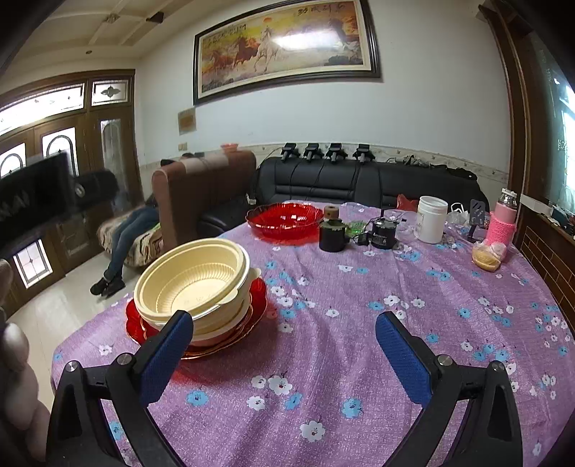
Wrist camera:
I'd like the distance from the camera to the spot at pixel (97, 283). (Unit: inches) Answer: Roughly 54.6 in.
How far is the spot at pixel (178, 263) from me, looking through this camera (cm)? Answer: Roughly 29.0 cm.
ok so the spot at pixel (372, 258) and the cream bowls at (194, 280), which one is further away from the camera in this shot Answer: The spot at pixel (372, 258).
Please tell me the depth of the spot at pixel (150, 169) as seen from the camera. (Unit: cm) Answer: Roughly 265.9 cm.
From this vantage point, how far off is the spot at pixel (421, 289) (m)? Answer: Roughly 0.334 m.
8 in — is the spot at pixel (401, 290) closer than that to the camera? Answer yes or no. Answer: No.
